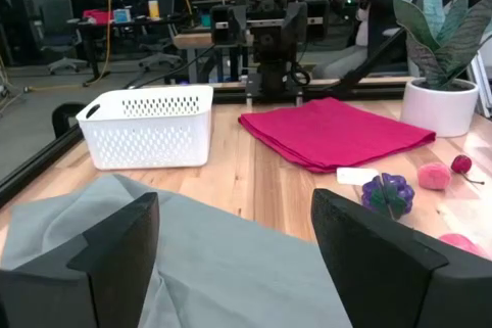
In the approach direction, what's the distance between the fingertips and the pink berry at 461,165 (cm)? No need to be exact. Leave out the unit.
29
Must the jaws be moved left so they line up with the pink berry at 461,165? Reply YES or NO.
NO
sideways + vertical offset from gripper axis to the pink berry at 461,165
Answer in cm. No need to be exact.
32 right and 11 down
